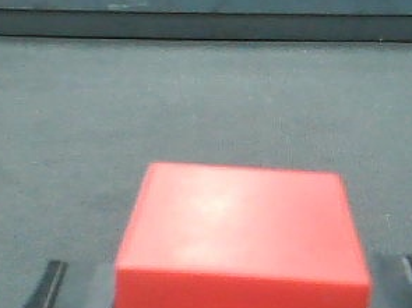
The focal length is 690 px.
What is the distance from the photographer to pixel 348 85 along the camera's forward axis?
807 mm

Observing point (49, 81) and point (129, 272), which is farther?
point (49, 81)

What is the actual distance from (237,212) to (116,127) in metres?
0.619

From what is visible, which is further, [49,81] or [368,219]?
[49,81]

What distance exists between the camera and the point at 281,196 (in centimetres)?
11.2

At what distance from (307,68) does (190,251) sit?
0.774 m

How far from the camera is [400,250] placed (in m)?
0.513

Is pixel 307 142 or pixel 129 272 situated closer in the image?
pixel 129 272

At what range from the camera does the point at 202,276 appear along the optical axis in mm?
102

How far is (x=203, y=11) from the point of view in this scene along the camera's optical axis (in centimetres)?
95.1

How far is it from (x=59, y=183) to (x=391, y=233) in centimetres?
28.7

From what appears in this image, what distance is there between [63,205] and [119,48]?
0.411 meters

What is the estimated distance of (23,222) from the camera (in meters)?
0.561

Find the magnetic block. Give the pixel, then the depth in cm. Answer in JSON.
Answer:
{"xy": [240, 293], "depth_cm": 10.5}

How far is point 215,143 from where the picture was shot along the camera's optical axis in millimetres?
681

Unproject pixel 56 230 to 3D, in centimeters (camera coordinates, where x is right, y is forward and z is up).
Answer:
(-11.7, 55.0, -6.0)

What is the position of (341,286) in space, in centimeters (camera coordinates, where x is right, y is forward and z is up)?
(2.0, 10.3, -2.0)

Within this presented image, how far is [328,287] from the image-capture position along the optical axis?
0.103m
